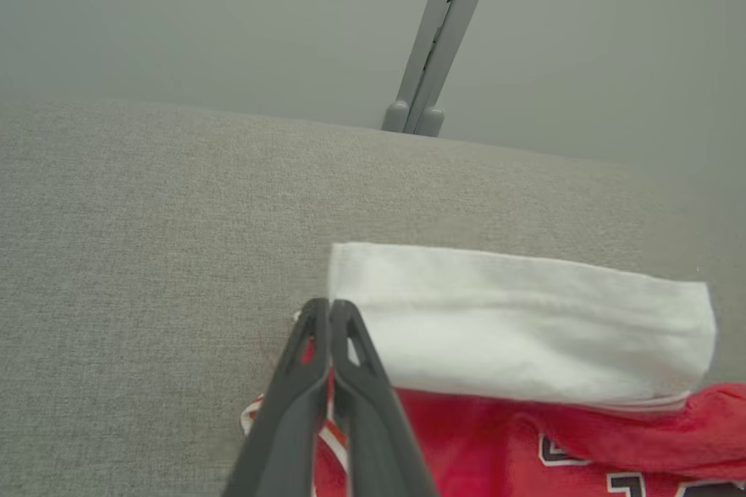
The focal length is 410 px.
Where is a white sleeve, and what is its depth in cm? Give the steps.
Pixel: (520, 321)
Endpoints: (513, 399), (526, 256)
Size in pixels = sqrt((526 - 513)^2 + (399 - 256)^2) = 144 px
Physical size: about 4.8 cm
Distance = focal length * physical size / size in pixels = 410 * 4.8 / 144 = 13.7 cm
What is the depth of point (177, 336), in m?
0.202
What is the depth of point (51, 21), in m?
0.573
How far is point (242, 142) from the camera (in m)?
0.325
